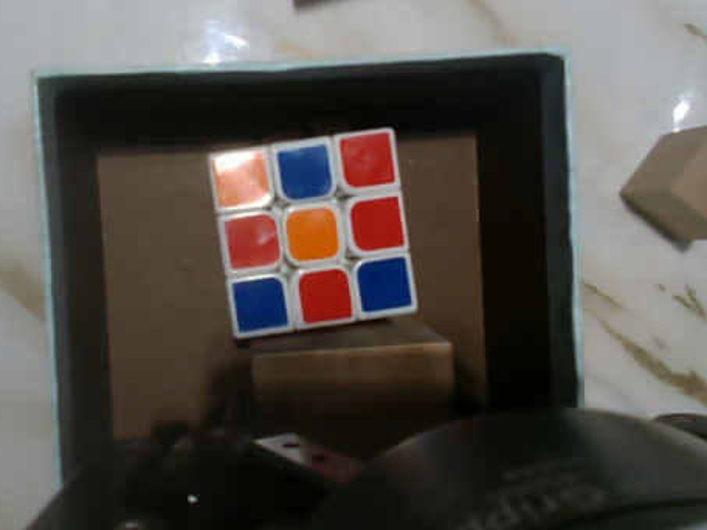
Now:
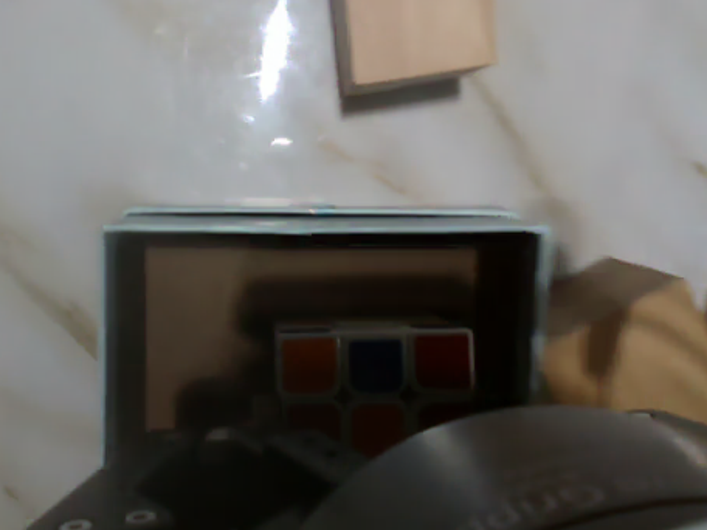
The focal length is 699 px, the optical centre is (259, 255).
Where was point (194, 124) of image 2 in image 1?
[132, 37]
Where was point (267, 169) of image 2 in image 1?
hidden
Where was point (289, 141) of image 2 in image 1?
[242, 42]
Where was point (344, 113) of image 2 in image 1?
[298, 6]
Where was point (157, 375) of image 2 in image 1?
[123, 333]
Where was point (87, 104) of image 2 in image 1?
[7, 27]
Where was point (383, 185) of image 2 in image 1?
hidden
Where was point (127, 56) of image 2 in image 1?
out of view
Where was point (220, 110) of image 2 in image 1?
[160, 17]
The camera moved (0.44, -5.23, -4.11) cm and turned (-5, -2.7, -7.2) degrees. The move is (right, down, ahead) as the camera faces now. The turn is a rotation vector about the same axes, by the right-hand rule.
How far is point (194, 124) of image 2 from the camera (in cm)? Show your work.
Match in image 1: (132, 37)
Lens distortion: small
Without the rotation = (132, 37) rotated by (5, 2.7, 7.2) degrees = (195, -43)
Shift in y = -43 - 124 = -167 px
Pixels from centre = -43 - 255 = -298 px
Depth = (focal length · move down - pixels from centre · move ahead) / shift = (699 · (-5.23) - (-298) · (-4.11)) / (-167) = (-3655.77 - 1224.78) / (-167) = -4880.55 / (-167) = 29.2 cm
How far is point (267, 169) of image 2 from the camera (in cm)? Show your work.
Match in image 1: hidden, so can't triangulate
Depth ≈ 29.6 cm
